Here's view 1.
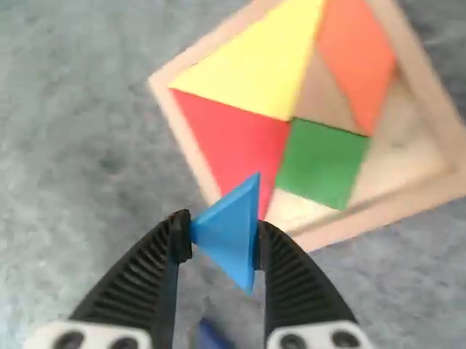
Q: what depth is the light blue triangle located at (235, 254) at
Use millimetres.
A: 123 millimeters.
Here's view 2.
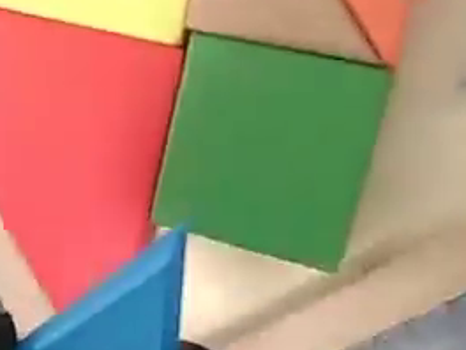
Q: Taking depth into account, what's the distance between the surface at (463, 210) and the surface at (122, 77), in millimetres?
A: 74 millimeters.
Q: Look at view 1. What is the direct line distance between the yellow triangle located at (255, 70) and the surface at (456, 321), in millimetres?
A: 163 millimeters.
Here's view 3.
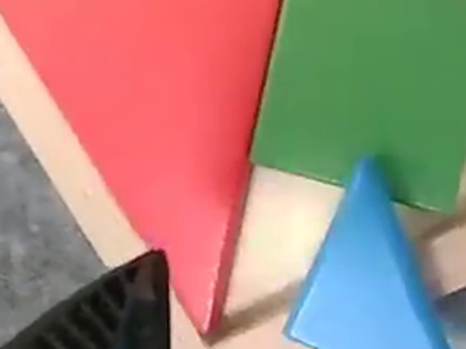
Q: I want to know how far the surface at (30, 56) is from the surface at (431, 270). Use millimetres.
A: 99 millimeters.
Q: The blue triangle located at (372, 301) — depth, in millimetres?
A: 148 millimeters.
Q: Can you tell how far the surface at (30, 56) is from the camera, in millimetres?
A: 173 millimeters.
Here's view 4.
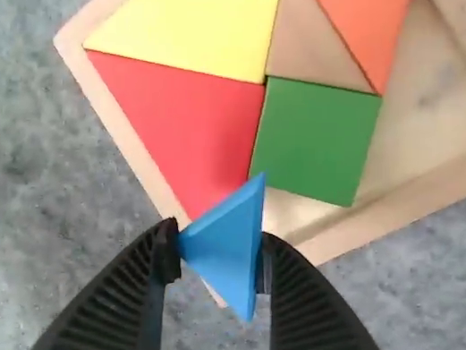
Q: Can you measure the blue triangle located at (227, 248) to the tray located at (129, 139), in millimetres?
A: 84 millimeters.
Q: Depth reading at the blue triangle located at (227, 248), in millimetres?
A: 120 millimeters.
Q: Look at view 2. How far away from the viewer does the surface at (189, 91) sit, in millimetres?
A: 166 millimeters.
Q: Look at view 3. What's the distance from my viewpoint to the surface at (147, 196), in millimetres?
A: 173 millimeters.
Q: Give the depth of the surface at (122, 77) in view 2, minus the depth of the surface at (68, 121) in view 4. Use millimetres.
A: -29 millimeters.
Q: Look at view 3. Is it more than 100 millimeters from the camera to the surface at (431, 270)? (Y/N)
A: Y.
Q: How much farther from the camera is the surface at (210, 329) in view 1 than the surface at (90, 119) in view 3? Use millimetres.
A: 46 millimeters.
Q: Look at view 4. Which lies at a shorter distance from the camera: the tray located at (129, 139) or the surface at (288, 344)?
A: The surface at (288, 344).
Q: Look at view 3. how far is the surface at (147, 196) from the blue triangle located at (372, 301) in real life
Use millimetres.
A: 56 millimeters.
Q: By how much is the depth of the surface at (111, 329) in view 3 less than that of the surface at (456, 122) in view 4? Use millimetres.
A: 33 millimeters.
